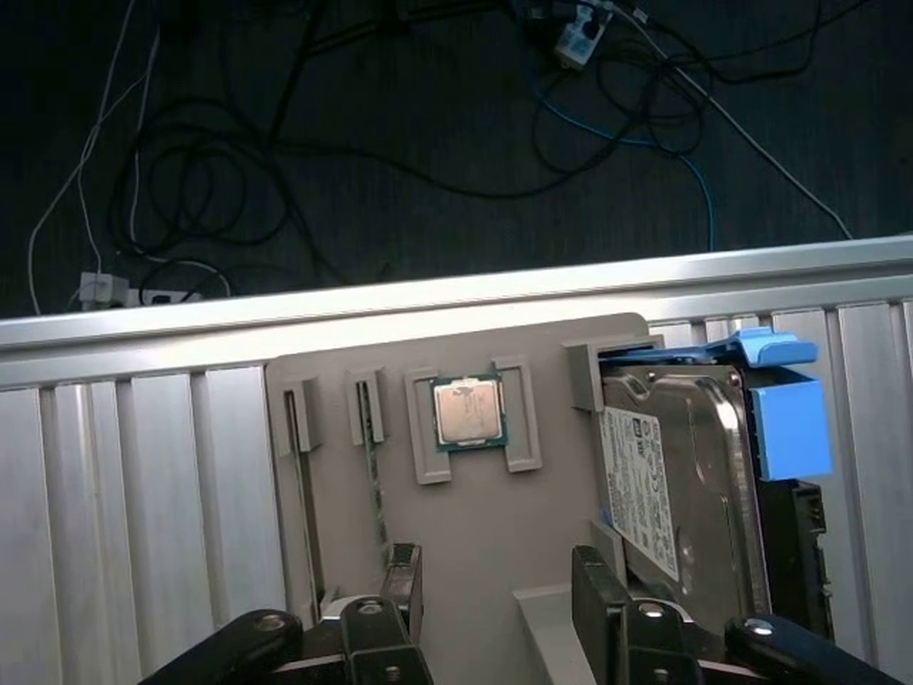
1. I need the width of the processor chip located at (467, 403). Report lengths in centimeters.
3.4
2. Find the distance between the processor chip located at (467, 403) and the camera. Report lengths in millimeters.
290
